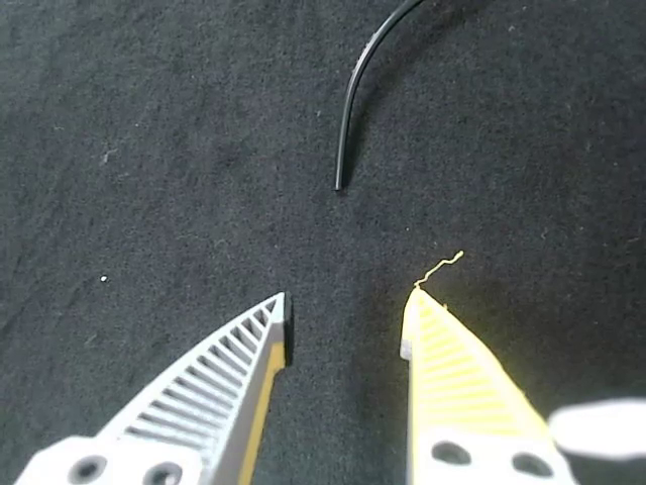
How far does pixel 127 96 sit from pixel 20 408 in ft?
0.442

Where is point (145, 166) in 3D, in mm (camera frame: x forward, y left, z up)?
(191, 69, 30)

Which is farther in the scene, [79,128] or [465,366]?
[79,128]

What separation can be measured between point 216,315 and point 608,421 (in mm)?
126

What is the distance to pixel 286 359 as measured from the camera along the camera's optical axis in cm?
11.3

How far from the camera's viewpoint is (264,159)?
6.96 inches

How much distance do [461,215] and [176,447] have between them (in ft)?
0.368

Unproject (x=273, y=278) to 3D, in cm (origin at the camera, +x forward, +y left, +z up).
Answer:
(16.5, 1.4, -1.5)

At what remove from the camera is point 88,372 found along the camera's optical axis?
17.6 cm

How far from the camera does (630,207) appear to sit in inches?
5.48

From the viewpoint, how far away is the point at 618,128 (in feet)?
0.476

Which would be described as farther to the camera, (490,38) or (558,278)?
(490,38)

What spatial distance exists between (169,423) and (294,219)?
3.73 inches

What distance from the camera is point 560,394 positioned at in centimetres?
13.3

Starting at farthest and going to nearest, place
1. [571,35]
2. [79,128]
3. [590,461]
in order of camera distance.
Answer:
[79,128] > [571,35] > [590,461]

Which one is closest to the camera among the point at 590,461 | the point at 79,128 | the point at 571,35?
the point at 590,461

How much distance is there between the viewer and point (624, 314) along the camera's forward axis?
133mm

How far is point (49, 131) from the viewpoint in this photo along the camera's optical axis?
209 millimetres

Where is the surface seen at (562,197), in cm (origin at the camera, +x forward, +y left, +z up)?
(14.5, -7.9, 1.3)

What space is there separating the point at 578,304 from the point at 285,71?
0.436 ft

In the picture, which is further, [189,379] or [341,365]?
[341,365]

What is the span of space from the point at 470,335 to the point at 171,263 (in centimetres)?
11.6

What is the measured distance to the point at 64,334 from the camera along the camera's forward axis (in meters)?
0.183
